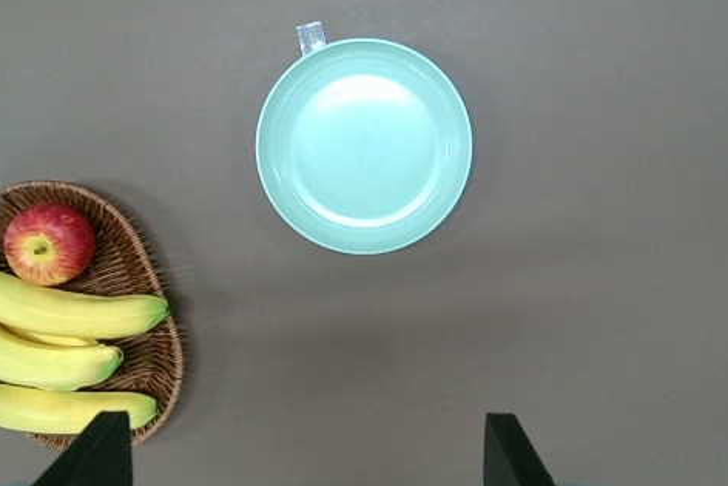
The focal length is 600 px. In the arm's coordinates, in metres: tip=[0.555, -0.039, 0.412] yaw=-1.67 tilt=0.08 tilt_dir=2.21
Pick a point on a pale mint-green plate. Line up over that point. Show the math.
Pale mint-green plate: at (364, 135)
Spot straight below the gripper: (363, 202)
Error right in the image ≈ 0.002 m
Error up in the image ≈ 0.064 m
Image right, in the arm's axes = (cos(yaw), sin(yaw)) = (cos(-1.67), sin(-1.67)) = (-0.099, -0.995)
Image up, in the arm's axes = (-sin(yaw), cos(yaw)) = (0.995, -0.099)
Move = error right × image right + error up × image up = 0.002 × (-0.099, -0.995) + 0.064 × (0.995, -0.099) = (0.063, -0.008) m
Goal = tip + move = (0.555, -0.039) + (0.063, -0.008) = (0.618, -0.047) m
Distance to move = √(0.063² + (-0.008)²) = 0.064 m
Already lined up (within 0.02 m)? 0.064 ≥ 0.02, so no
